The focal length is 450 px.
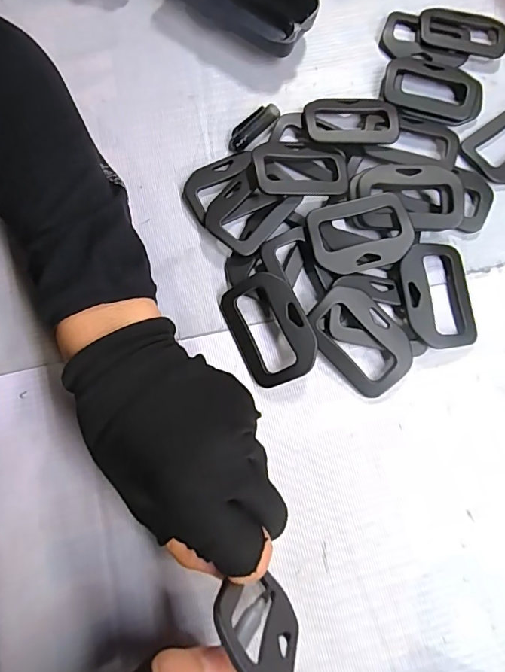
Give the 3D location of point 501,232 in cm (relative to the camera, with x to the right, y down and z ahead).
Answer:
(15.4, -6.8, 28.4)

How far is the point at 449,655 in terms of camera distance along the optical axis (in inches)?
10.27

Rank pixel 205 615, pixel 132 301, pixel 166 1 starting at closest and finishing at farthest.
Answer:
1. pixel 132 301
2. pixel 205 615
3. pixel 166 1

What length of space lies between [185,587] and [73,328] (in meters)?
0.142

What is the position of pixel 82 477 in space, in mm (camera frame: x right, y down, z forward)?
(-93, 71, 259)

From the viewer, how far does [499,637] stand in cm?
26.3

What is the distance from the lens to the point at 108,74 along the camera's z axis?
0.283 meters

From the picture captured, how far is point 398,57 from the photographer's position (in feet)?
0.946

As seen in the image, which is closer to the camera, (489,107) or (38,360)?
(38,360)

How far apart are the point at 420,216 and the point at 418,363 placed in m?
0.086

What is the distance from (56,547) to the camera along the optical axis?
0.836 feet

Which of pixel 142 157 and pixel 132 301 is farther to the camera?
pixel 142 157

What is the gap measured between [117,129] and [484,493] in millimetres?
303

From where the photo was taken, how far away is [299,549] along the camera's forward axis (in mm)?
260

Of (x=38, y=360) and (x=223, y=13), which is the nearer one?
(x=38, y=360)

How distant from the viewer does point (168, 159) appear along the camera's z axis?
0.276 metres

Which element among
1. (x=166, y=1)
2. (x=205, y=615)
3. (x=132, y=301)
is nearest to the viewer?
(x=132, y=301)

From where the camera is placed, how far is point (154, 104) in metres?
0.282

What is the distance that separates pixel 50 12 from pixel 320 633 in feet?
1.389

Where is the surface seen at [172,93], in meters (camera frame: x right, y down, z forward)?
(-0.056, -0.170, 0.283)

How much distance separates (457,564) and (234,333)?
0.527 feet

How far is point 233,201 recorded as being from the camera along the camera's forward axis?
0.266m

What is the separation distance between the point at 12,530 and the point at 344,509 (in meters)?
0.174
